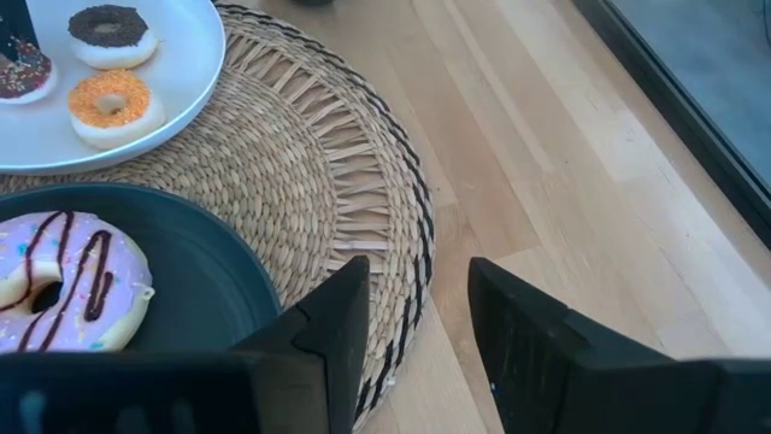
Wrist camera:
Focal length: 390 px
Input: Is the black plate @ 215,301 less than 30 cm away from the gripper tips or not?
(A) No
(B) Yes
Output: B
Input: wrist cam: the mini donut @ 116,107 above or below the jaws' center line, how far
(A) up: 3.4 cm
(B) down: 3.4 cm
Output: A
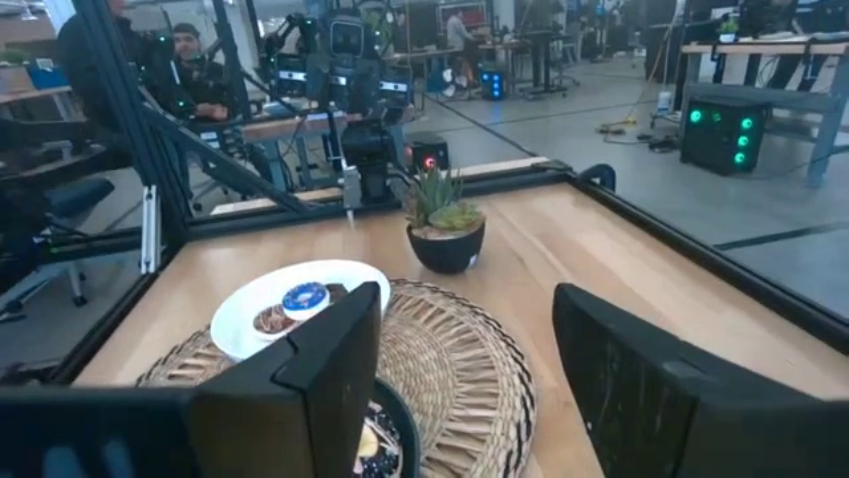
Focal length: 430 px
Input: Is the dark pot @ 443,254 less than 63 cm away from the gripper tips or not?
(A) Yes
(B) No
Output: A
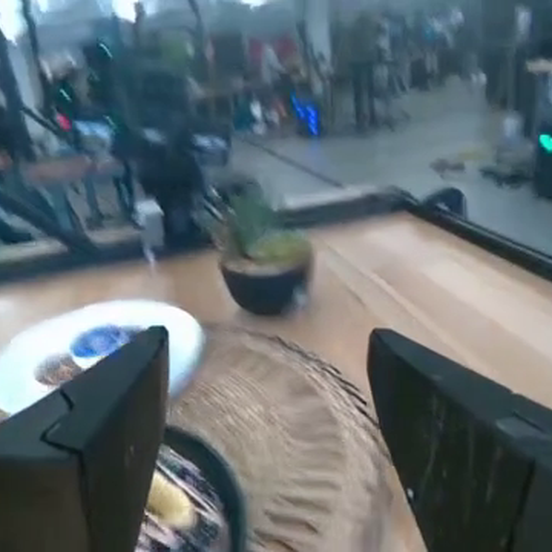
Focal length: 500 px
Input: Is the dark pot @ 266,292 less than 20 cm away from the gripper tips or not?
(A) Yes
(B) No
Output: B
